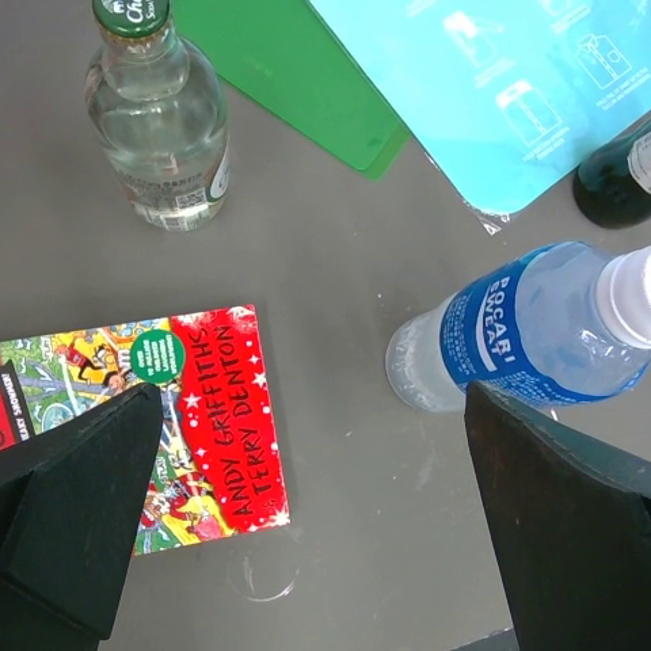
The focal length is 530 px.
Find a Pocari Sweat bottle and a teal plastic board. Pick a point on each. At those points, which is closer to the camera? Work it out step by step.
Pocari Sweat bottle: pixel (532, 332), depth ≈ 18.8 cm
Teal plastic board: pixel (518, 82), depth ≈ 39.3 cm
Compare the depths: 18.8 < 39.3
Answer: Pocari Sweat bottle
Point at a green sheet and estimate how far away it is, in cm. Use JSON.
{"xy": [301, 68], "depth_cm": 37.3}
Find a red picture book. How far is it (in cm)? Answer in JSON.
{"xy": [71, 377], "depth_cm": 30.0}
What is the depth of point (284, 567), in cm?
31.9
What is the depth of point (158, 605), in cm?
30.6
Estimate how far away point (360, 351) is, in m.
0.346
